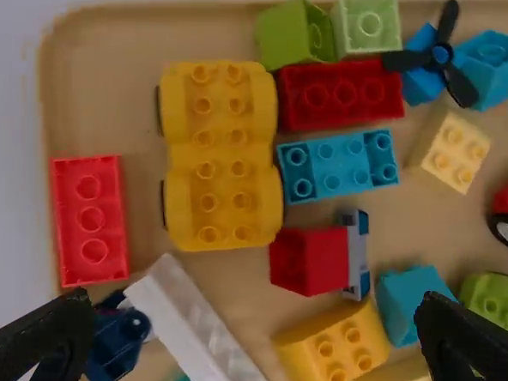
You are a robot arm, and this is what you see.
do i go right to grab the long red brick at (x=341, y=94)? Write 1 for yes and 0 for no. 1
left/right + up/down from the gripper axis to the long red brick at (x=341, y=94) It's 4.8cm to the right and 3.8cm up in the gripper's frame.
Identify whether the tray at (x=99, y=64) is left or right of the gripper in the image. left
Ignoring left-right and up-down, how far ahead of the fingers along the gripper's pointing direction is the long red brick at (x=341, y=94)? Estimated 11.5cm.
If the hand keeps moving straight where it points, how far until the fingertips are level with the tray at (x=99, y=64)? It's 12.4cm.
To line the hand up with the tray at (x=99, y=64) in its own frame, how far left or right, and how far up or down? To center the tray at (x=99, y=64) on the tool axis, the gripper moves 8.5cm to the left and 5.3cm up.
